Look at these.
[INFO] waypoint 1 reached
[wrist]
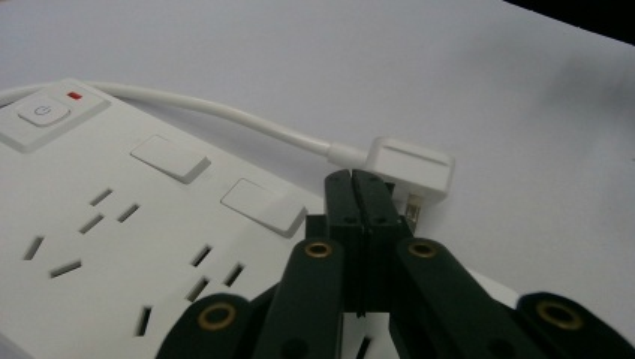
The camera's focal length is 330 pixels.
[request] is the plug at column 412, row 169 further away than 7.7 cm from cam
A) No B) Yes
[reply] B) Yes
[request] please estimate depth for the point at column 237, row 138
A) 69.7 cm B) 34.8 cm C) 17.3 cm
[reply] C) 17.3 cm
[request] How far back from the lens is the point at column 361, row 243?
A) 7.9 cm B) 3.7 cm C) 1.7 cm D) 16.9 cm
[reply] A) 7.9 cm
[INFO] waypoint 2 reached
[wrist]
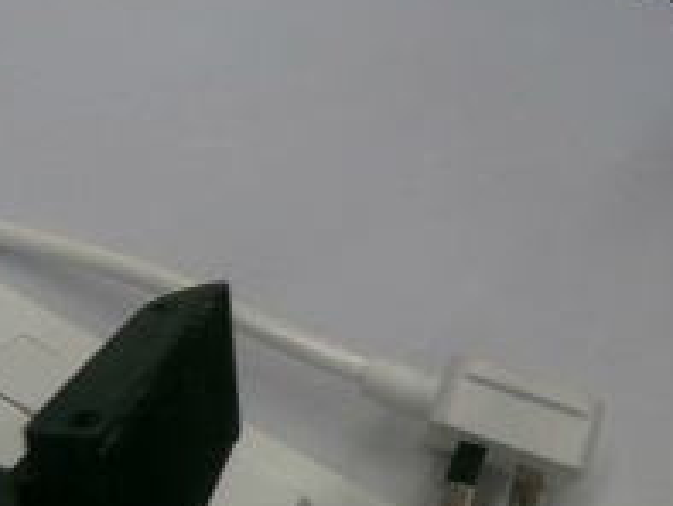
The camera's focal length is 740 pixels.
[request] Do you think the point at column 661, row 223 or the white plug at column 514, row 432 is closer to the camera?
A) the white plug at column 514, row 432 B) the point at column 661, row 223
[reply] A) the white plug at column 514, row 432
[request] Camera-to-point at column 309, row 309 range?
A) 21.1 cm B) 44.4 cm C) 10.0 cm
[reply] A) 21.1 cm
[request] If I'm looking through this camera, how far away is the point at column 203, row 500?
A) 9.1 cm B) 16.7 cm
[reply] A) 9.1 cm
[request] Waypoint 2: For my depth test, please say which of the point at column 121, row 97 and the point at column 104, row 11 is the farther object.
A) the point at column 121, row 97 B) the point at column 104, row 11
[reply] B) the point at column 104, row 11
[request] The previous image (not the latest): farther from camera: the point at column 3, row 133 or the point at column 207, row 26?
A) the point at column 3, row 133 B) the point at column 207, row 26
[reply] B) the point at column 207, row 26
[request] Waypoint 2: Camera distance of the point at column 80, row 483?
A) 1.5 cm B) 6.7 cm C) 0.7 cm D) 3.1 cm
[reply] B) 6.7 cm
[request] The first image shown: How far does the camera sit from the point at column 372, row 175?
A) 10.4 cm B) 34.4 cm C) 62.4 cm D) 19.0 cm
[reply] A) 10.4 cm
